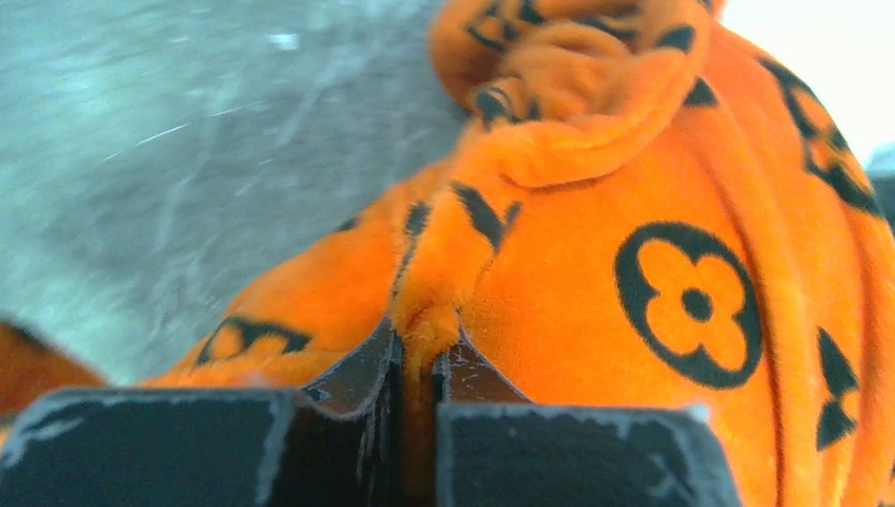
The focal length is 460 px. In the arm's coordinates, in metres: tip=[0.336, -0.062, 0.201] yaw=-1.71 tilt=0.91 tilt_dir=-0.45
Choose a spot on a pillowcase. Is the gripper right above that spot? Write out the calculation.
Pillowcase: at (590, 254)
Going straight down, the gripper lands at: (341, 269)
Offset right in the image ≈ 0.051 m
Offset up in the image ≈ 0.019 m
Image right, in the arm's axes = (cos(yaw), sin(yaw)) = (cos(-1.71), sin(-1.71)) = (-0.139, -0.990)
Image up, in the arm's axes = (-sin(yaw), cos(yaw)) = (0.990, -0.139)
Move = offset right × image right + offset up × image up = 0.051 × (-0.139, -0.990) + 0.019 × (0.990, -0.139) = (0.012, -0.053) m
Target = tip + move = (0.336, -0.062) + (0.012, -0.053) = (0.348, -0.115) m
Length of the move = √(0.012² + (-0.053)²) = 0.054 m
Lined up (within 0.02 m)? 0.054 ≥ 0.02, so no
